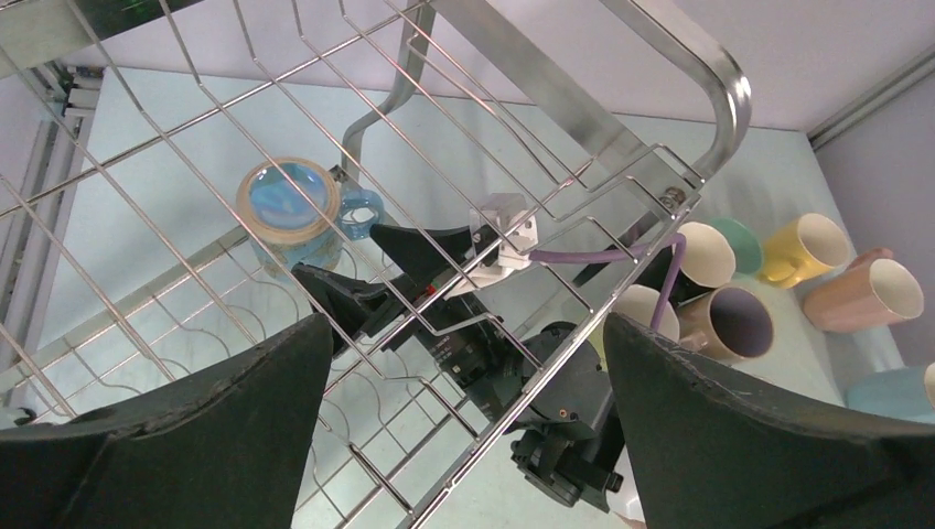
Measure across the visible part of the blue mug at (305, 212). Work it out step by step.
Actual size ≈ 10.3 cm
Opposite edges: (256, 234), (361, 189)
Size in the image = √((361 − 256)² + (234 − 189)²) = 114 px
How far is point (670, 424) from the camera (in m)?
0.100
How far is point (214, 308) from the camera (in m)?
0.464
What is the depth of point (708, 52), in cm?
19.7
